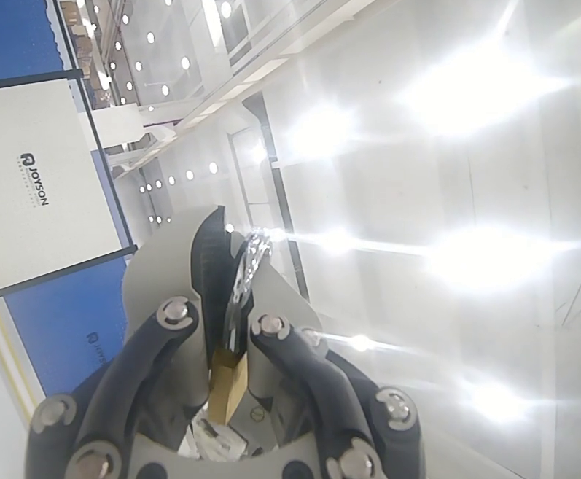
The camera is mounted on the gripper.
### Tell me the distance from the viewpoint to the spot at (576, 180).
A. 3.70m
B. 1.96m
A

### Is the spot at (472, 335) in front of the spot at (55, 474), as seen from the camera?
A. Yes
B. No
B

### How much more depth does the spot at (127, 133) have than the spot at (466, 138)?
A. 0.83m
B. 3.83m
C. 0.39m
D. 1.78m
D

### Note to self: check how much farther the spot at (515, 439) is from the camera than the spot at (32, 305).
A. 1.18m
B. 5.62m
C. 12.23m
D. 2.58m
D

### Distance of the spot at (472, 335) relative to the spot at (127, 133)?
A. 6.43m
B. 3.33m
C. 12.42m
A

